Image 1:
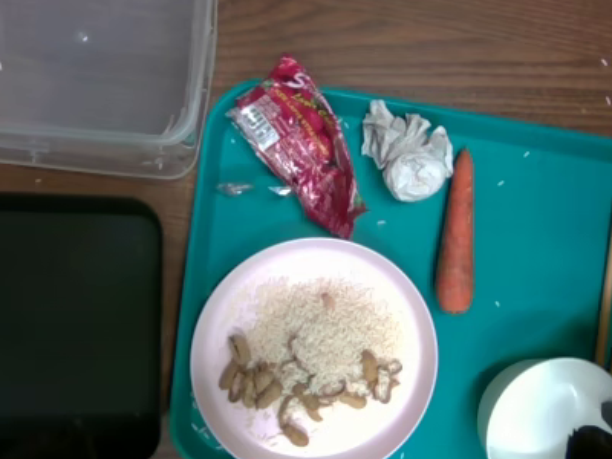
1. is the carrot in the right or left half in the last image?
right
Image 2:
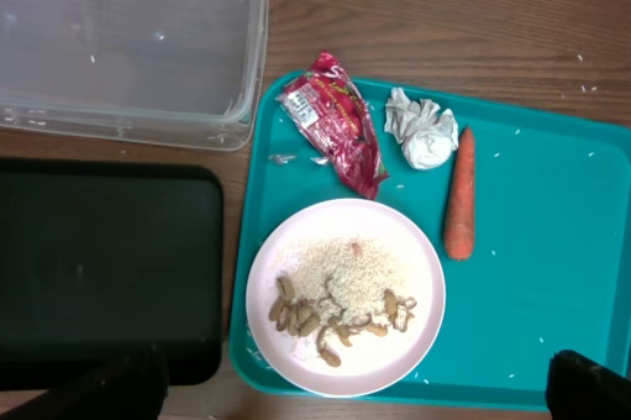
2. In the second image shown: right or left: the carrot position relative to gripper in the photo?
right
